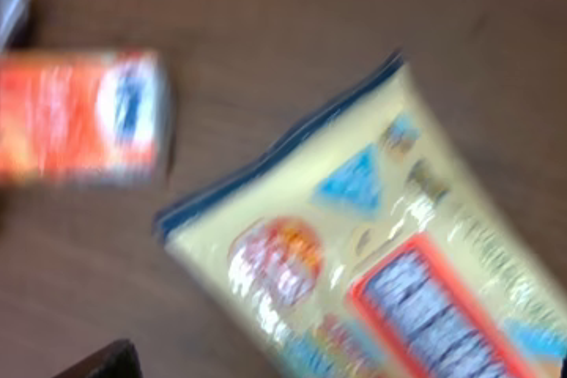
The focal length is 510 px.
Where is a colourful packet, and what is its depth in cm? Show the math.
Location: (77, 104)
Edge pixels: (77, 54), (77, 178)
Size in the image = 178 − 54 = 124 px
True size ≈ 5.4 cm
Depth = focal length × true size ÷ size in the image = 510 × 5.4 ÷ 124 = 22.2 cm
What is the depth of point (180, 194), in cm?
24.9
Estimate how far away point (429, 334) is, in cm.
23.1
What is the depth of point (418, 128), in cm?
25.9
